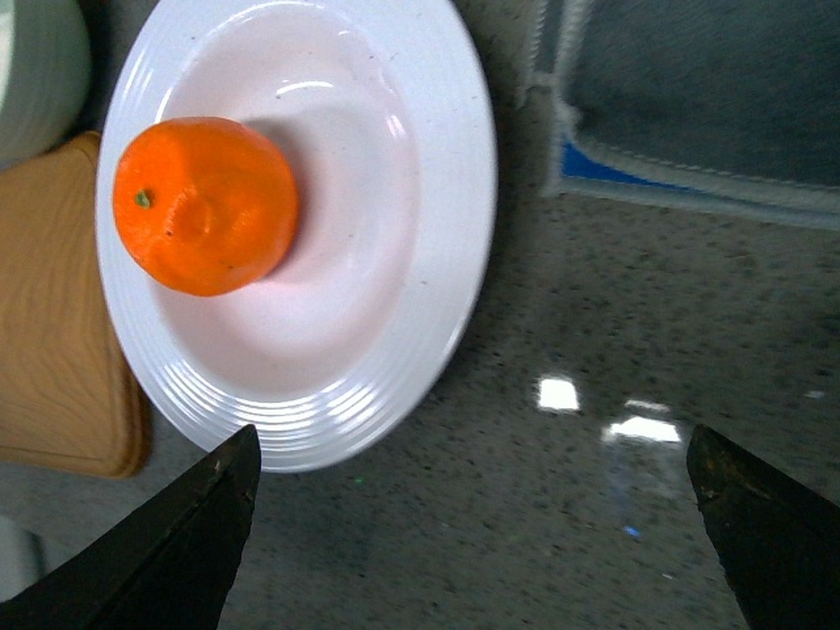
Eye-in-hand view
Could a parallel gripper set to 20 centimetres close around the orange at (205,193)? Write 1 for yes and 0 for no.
1
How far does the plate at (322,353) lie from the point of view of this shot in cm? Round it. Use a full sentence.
By my estimate, the plate at (322,353) is 22 centimetres from the camera.
